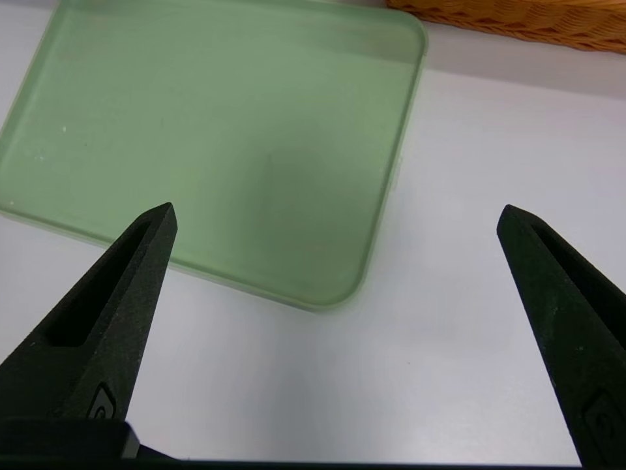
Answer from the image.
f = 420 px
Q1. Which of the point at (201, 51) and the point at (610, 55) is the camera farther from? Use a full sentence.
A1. Of the point at (201, 51) and the point at (610, 55), the camera is farther from the point at (201, 51).

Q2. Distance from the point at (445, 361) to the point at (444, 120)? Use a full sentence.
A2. The distance from the point at (444, 120) to the point at (445, 361) is 19.4 centimeters.

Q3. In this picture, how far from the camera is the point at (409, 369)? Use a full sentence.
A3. The camera sees the point at (409, 369) at a depth of 31.6 centimeters.

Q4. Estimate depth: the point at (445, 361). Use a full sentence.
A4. The depth at the point at (445, 361) is 31.4 centimeters.

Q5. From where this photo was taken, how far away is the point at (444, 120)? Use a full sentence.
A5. From where the picture was taken, the point at (444, 120) is about 35.8 centimeters away.

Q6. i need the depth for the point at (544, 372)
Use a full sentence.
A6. The z-distance from the camera to the point at (544, 372) is 30.3 centimeters.

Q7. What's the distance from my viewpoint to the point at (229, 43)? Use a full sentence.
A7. The point at (229, 43) is at a depth of 40.4 centimeters.

